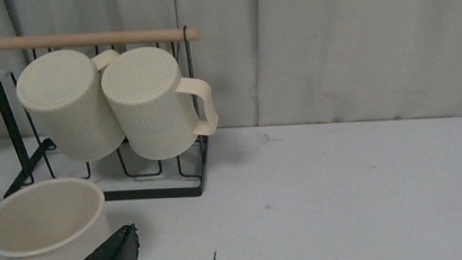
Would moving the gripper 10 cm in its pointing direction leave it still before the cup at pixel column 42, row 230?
Yep.

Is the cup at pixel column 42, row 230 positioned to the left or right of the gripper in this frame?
Left.

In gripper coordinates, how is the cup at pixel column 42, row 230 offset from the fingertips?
21.4 cm to the left; 21.6 cm down; 22.9 cm forward.

